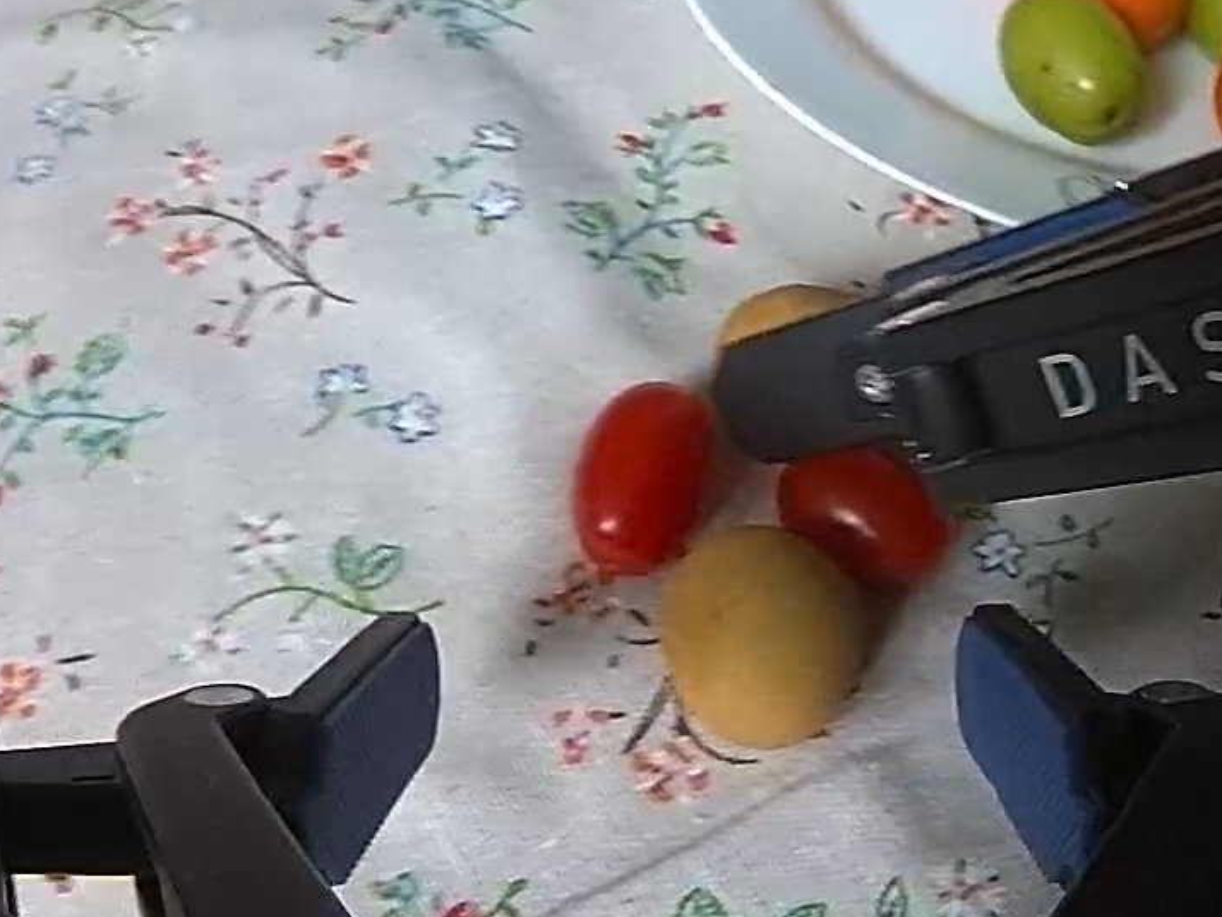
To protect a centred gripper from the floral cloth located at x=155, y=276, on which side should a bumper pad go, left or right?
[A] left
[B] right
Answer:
A
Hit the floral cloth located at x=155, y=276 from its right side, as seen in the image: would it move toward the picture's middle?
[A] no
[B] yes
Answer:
A
